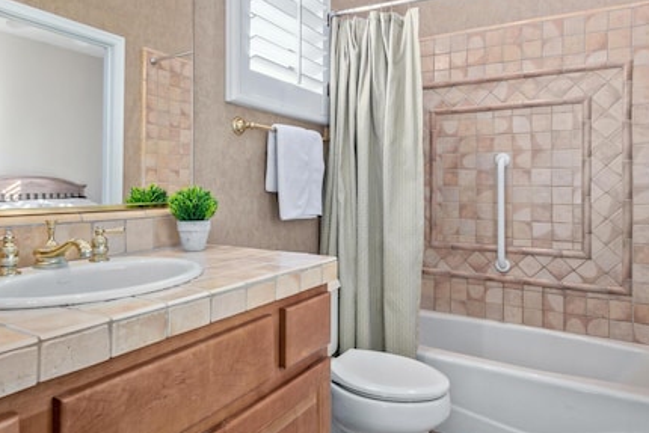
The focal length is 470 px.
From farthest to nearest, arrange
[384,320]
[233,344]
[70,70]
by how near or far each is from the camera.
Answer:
1. [384,320]
2. [70,70]
3. [233,344]

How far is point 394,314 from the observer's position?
219 centimetres

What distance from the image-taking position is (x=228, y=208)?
5.89 ft

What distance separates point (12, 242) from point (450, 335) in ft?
7.50

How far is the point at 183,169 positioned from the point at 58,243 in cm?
49

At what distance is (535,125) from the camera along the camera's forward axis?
2508 millimetres

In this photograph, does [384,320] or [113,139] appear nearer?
[113,139]

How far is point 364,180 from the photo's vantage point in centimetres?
221

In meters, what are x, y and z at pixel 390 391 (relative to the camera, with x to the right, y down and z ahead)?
(0.22, 0.59, 1.66)

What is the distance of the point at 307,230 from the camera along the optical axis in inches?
90.4

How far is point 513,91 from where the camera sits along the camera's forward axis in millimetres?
2552

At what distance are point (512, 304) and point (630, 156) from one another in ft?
3.16

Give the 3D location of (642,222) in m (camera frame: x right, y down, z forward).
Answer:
(1.54, 0.02, 2.30)

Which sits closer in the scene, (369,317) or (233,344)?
(233,344)

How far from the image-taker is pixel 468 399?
6.92 feet

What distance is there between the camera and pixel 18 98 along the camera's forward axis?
1.11 m

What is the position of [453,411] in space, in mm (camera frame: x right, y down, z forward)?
(568, 853, 2141)

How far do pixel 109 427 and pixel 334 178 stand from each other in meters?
1.68

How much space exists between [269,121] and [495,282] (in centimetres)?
158

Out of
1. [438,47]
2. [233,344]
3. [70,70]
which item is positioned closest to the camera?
[233,344]

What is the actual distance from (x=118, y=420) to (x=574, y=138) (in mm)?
2438

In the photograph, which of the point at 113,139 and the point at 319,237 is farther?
the point at 319,237

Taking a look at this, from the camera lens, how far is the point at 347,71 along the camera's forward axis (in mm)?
2256
